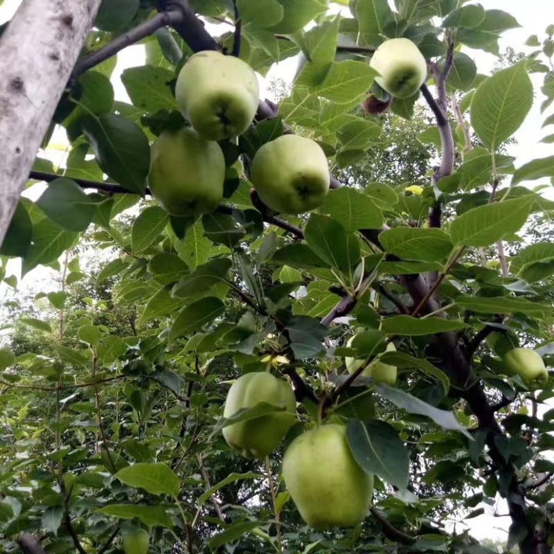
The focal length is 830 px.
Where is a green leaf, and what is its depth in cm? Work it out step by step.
Position in the image: (421, 408)
Endpoints: (375, 386), (472, 438)
Size in pixels = √((472 − 375)² + (438 − 386)²) = 110 px
True size ≈ 9.5 cm
Depth = focal length × true size ÷ size in pixels = 830 × 9.5 ÷ 110 = 71.7 cm
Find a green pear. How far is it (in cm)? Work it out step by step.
Position in the image: (326, 478)
Endpoints: (307, 431), (347, 525)
Size in pixels = √((347 − 307)² + (525 − 431)²) = 102 px
True size ≈ 9.2 cm
Depth = focal length × true size ÷ size in pixels = 830 × 9.2 ÷ 102 = 74.9 cm
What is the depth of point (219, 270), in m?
0.844
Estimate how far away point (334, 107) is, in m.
0.913
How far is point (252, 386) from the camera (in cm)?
79.4
